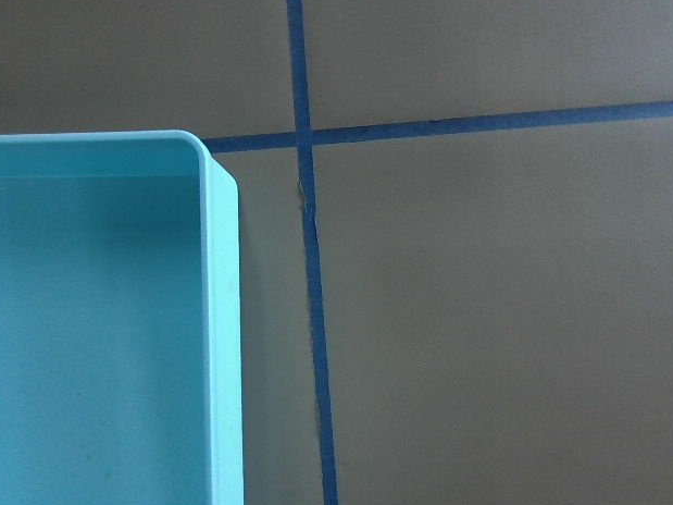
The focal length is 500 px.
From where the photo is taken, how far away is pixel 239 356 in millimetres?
346

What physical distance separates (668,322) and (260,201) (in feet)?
0.959

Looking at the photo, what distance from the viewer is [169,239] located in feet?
1.146

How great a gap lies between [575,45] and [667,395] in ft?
0.813

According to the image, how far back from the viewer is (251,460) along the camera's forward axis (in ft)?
1.170

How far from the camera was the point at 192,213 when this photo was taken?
0.348m

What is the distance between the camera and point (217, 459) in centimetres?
26.2

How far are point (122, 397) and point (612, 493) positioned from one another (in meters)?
0.350

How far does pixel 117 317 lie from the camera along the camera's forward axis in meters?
0.352

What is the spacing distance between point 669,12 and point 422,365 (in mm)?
290

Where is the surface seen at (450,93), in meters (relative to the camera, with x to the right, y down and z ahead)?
(0.077, -0.108, 0.341)

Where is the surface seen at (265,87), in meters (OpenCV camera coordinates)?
(-0.048, -0.113, 0.345)

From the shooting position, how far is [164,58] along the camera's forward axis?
347mm

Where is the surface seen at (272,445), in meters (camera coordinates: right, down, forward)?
(-0.045, 0.136, 0.355)

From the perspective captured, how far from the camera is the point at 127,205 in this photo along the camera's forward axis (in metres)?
0.350

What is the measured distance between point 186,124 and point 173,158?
0.066 m

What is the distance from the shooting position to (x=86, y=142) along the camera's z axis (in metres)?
0.250

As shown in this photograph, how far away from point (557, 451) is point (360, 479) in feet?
0.455
